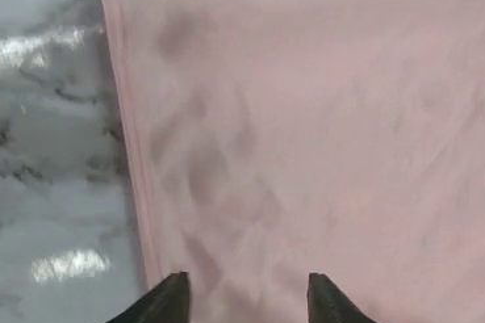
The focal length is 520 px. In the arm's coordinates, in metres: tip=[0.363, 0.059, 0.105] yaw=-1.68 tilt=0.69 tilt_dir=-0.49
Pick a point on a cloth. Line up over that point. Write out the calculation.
Cloth: at (454, 145)
Spot straight below the gripper: (195, 218)
Gap right in the image ≈ 0.134 m
Gap up in the image ≈ 0.029 m
Image right, in the arm's axes = (cos(yaw), sin(yaw)) = (cos(-1.68), sin(-1.68)) = (-0.109, -0.994)
Image up, in the arm's axes = (-sin(yaw), cos(yaw)) = (0.994, -0.109)
Move = gap right * image right + gap up * image up = 0.134 * (-0.109, -0.994) + 0.029 * (0.994, -0.109) = (0.014, -0.136) m
Target = tip + move = (0.363, 0.059) + (0.014, -0.136) = (0.377, -0.077) m
Distance to move = sqrt(0.014^2 + (-0.136)^2) = 0.137 m
Lined up already (within 0.02 m)? 0.137 >= 0.02, so no
